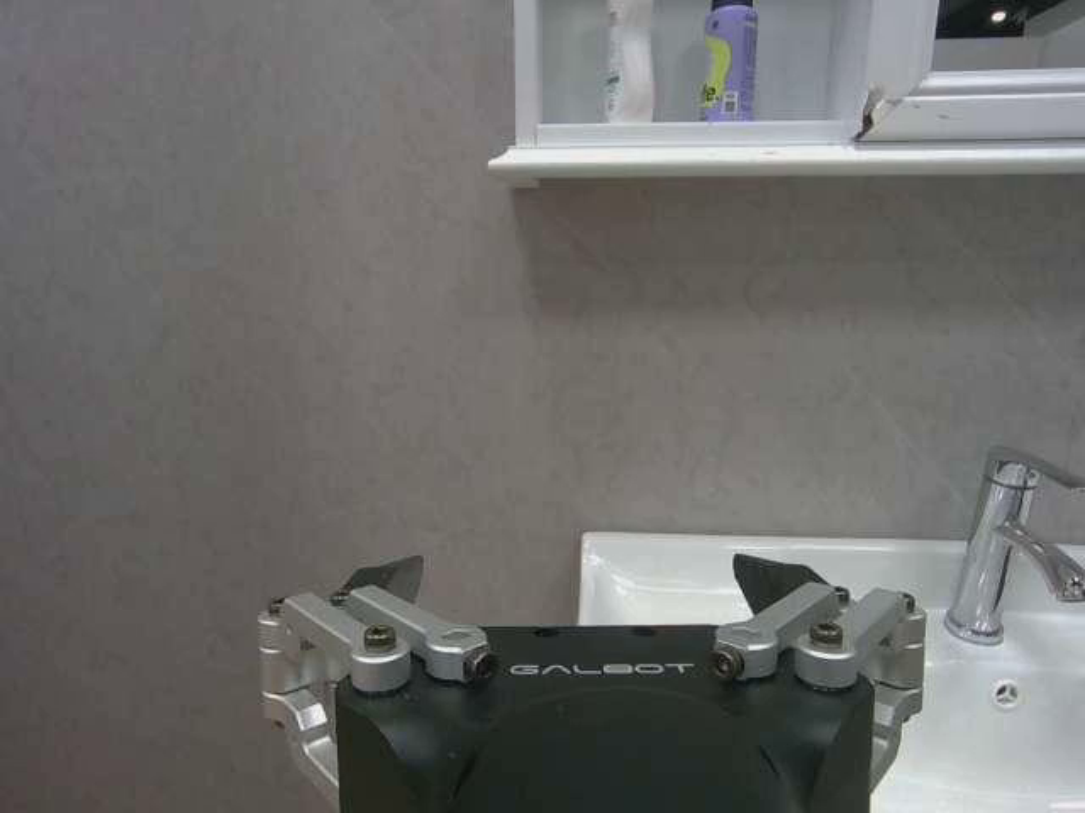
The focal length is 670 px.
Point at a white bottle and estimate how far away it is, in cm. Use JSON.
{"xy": [631, 83], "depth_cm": 56.0}
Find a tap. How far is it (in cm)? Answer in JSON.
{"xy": [1014, 473], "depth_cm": 59.8}
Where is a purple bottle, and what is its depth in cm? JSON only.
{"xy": [740, 29], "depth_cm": 55.0}
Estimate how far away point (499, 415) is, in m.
0.724
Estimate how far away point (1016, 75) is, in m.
0.511
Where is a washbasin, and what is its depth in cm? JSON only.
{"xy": [995, 744], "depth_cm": 61.4}
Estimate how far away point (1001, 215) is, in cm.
63.3
